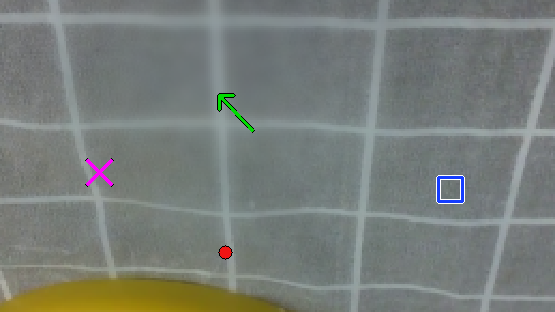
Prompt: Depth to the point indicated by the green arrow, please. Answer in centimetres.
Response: 25.2 cm.

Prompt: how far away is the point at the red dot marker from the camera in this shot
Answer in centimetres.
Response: 30.3 cm.

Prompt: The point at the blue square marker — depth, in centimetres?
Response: 27.3 cm.

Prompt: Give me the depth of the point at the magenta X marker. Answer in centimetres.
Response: 27.8 cm.

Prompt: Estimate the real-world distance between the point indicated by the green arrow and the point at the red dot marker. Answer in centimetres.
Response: 7.4 cm.

